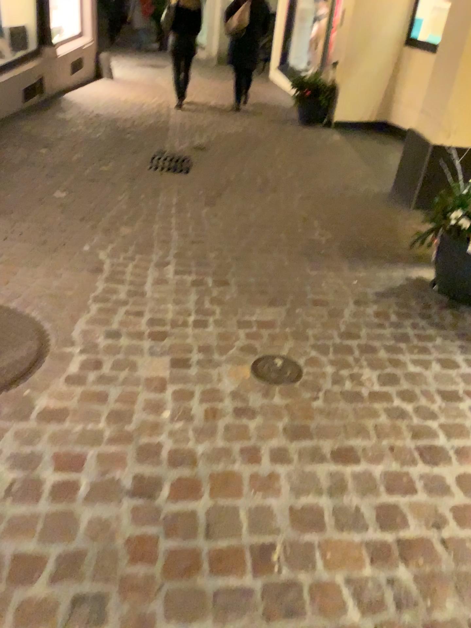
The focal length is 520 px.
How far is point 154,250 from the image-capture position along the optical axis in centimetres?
296

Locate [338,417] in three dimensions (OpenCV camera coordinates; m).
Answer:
(0.36, 0.39, 1.82)

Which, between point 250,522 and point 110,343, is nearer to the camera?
point 250,522

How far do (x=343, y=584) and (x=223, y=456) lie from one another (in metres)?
0.51

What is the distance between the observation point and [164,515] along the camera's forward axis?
141cm

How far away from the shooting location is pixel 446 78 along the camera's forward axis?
3.72 metres

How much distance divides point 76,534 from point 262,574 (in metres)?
0.49

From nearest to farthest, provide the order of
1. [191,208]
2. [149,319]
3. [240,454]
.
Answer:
[240,454] → [149,319] → [191,208]

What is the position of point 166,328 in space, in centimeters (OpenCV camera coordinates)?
(-30, 9, 226)

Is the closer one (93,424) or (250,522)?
(250,522)

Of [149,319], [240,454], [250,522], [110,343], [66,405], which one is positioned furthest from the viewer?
[149,319]

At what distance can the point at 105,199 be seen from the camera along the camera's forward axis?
3.64 meters

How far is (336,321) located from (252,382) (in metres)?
0.65

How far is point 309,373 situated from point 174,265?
3.59ft

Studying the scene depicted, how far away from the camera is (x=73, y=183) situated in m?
3.84

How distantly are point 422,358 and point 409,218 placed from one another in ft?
6.37

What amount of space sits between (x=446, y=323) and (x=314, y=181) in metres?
2.36

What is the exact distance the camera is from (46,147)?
4.61 metres

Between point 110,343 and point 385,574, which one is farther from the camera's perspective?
point 110,343

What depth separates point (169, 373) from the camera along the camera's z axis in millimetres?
1986

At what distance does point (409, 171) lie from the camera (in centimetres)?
394

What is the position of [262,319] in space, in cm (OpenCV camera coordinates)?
(13, 5, 239)

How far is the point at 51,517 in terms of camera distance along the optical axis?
1.37 meters
